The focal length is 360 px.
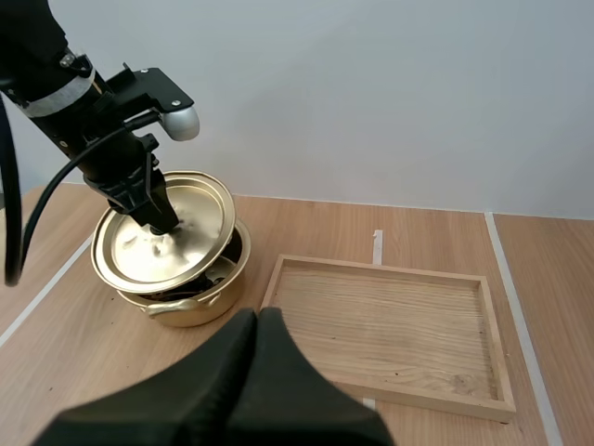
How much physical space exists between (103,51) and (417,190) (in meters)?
0.493

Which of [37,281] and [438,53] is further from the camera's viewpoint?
[37,281]

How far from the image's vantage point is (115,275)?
1.226 ft

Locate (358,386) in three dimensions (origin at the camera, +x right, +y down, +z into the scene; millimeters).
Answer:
(58, 157, 352)

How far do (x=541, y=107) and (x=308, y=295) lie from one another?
36.6cm

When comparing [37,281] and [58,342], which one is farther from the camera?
[37,281]

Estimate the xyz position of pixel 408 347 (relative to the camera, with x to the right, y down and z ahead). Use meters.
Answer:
(0.119, 0.132, 0.392)

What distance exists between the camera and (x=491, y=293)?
44.4 centimetres

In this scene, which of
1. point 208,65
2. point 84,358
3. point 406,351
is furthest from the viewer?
point 208,65

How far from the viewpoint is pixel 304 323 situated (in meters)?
0.423

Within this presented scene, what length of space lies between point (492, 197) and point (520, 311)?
18.5 centimetres

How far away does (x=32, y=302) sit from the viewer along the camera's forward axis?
48.5 cm

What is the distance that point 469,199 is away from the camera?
0.546 m

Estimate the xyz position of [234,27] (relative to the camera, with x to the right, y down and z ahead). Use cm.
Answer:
(-8.0, -24.4, 44.1)

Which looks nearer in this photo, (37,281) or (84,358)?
(84,358)

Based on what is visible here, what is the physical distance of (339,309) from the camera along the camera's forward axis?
43.4cm

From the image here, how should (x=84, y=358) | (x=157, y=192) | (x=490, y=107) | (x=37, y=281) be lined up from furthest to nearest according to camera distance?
(x=37, y=281)
(x=490, y=107)
(x=84, y=358)
(x=157, y=192)

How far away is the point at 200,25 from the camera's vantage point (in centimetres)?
44.7

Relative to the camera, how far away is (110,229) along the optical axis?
40.5 centimetres

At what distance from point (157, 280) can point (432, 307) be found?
0.313 m

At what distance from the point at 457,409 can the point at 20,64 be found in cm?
44.7

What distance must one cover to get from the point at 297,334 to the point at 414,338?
0.130m

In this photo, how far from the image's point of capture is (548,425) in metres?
0.333
